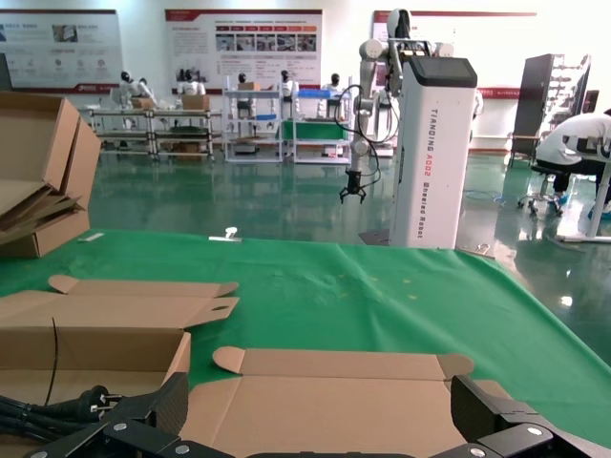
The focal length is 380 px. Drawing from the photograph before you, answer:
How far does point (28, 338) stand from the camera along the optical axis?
0.419 m

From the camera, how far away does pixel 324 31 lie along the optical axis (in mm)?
5621

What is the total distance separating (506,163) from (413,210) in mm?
4431

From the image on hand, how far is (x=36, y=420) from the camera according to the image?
13.14 inches

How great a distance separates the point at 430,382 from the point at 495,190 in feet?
14.383

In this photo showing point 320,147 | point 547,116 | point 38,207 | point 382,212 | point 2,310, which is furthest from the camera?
point 320,147

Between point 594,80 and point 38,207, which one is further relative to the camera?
point 594,80

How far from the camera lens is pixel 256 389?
0.404 metres

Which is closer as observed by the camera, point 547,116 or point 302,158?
point 547,116

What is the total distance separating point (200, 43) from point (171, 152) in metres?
1.750

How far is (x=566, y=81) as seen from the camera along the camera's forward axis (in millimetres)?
4333

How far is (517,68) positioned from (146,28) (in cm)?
552.4

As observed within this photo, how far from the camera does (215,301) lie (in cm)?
55.9

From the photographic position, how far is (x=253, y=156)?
225.04 inches

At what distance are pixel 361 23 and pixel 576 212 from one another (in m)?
3.983

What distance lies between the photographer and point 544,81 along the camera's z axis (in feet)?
14.491

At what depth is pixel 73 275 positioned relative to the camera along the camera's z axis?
0.653 metres

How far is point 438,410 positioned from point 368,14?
6.215 meters

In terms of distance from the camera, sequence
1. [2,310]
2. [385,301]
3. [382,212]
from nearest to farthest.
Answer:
[2,310] → [385,301] → [382,212]

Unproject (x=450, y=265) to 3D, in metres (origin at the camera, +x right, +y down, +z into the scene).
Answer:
(0.286, 0.070, 0.747)

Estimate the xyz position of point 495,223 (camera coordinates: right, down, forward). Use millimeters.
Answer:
(1620, -61, 3195)

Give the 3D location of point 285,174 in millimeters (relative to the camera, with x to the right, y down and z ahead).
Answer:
(-287, -761, 5030)

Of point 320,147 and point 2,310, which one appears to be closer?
point 2,310
